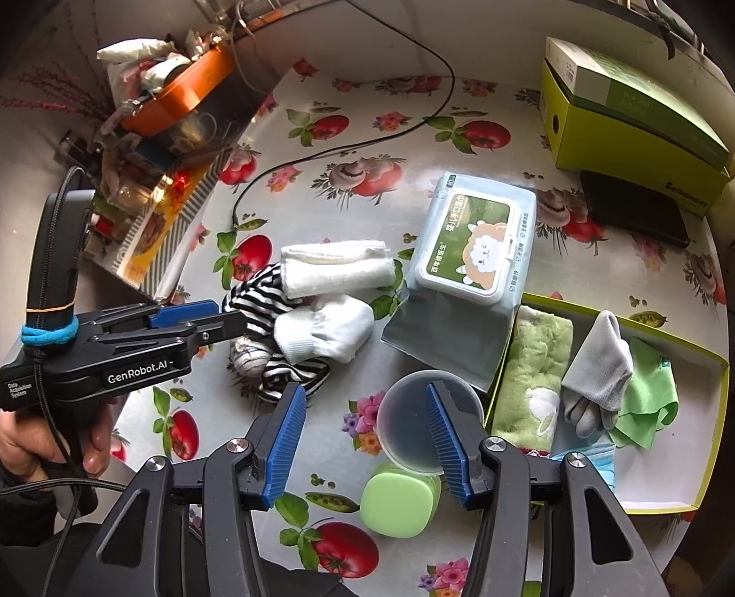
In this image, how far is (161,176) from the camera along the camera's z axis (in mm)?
540

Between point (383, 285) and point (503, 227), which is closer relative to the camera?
point (503, 227)

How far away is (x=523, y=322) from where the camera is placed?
0.635 feet

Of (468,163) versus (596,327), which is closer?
(596,327)

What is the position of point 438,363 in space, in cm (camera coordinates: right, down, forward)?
(5.5, 4.9, 21.2)

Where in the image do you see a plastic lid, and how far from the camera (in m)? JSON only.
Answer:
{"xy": [411, 418], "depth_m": 0.174}

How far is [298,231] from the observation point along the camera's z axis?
0.34 meters

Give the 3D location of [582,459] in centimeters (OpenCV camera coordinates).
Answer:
(6.7, 4.8, 6.0)

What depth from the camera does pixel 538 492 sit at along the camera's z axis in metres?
0.06

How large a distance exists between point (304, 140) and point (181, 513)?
490mm

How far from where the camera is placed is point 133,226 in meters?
0.50

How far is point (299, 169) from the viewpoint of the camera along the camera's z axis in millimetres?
390

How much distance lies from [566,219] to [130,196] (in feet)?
2.75

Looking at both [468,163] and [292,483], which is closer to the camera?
[292,483]

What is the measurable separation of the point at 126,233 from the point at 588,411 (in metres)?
0.92

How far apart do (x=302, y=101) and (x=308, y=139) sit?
0.10 m

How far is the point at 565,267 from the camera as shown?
0.23 meters

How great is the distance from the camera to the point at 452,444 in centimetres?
7.8
